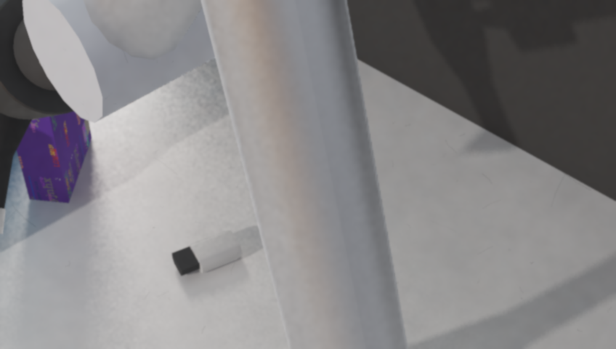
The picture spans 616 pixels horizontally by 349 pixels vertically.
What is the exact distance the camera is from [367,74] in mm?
1267

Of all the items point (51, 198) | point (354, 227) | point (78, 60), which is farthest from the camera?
point (51, 198)

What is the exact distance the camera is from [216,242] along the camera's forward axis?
3.586 feet

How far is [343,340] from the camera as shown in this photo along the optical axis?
575mm

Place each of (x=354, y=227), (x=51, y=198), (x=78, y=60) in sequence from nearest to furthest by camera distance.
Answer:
(x=354, y=227) → (x=78, y=60) → (x=51, y=198)

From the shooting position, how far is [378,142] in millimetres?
1199

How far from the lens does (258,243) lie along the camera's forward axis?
1114mm

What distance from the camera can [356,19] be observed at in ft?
4.087

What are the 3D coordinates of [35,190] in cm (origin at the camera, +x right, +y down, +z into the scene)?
(-25.2, 1.5, 114.2)

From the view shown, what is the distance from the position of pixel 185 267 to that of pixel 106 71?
47.8cm

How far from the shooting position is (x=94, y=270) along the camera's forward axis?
109.4cm

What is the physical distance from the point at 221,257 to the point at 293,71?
60.9cm

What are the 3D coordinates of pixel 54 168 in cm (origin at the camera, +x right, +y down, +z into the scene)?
(-22.9, -0.6, 111.5)

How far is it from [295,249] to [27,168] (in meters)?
0.626

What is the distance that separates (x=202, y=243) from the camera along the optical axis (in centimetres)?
109.2

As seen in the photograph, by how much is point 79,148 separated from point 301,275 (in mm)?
652

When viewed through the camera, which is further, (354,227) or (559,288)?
(559,288)

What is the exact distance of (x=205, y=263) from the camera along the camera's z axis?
1.081m

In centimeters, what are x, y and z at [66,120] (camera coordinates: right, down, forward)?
(-21.9, -4.9, 111.7)

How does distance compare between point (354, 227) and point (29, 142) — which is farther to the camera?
point (29, 142)

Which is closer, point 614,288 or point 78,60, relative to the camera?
point 78,60

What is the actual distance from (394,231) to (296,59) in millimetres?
646

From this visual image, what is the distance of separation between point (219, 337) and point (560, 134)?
1.207 feet
